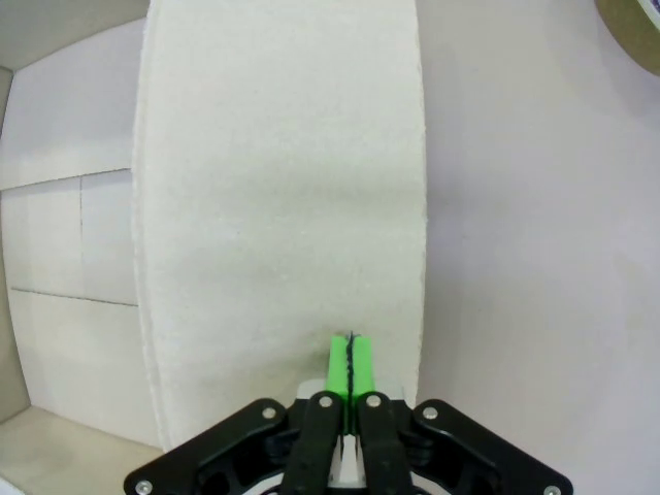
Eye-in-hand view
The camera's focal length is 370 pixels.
1. Q: distance between the table @ (x=535, y=258) and pixel (x=491, y=263), in centimeters? A rough figure will do.
3
2. Tell me how far into the scene pixel (x=451, y=244) sits, measured from the camera. Measure in centimeters. A rough figure will do.
22
3. Tell which is farther away: pixel (x=491, y=263) or pixel (x=177, y=196).
pixel (x=491, y=263)
4. I'd like the distance from the camera to the table @ (x=535, y=258). Measure in centimeters. A rough figure will do.
21
5. Of pixel (x=569, y=430) and pixel (x=362, y=268), which one is farther from the camera?
pixel (x=569, y=430)
